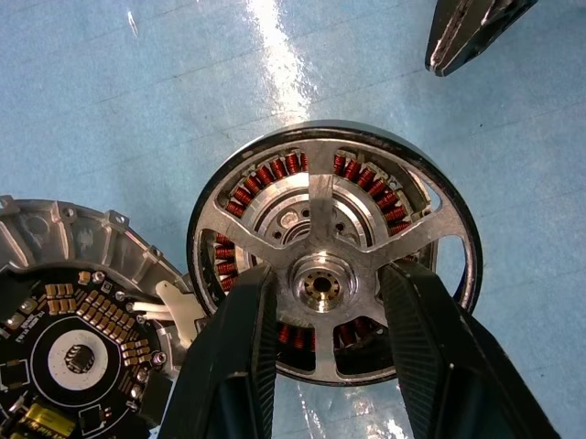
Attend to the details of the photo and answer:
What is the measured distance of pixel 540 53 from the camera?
155 mm

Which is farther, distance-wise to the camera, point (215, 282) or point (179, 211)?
point (179, 211)

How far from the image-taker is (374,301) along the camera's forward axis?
0.328 feet

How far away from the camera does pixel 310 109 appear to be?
0.171 meters

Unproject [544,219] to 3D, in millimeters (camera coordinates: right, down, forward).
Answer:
(109, -2, 155)

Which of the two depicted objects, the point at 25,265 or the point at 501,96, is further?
the point at 501,96

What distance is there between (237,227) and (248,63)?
11.0 centimetres

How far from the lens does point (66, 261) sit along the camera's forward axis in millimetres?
105

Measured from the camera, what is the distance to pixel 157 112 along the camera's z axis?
18.2cm

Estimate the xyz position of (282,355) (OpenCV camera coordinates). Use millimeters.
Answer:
(-3, 41, 112)

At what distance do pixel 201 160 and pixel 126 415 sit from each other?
0.114 metres

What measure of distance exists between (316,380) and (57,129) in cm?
18.4

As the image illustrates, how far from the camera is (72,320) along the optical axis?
104mm

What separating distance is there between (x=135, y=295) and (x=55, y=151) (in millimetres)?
120

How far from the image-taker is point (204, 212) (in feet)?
0.332

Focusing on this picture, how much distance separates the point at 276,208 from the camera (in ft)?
0.343

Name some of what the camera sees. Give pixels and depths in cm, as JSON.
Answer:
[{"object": "lid", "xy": [68, 311], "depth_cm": 10.4}, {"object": "spoked rotor", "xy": [335, 251], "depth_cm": 9.6}]

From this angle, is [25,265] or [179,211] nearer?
[25,265]
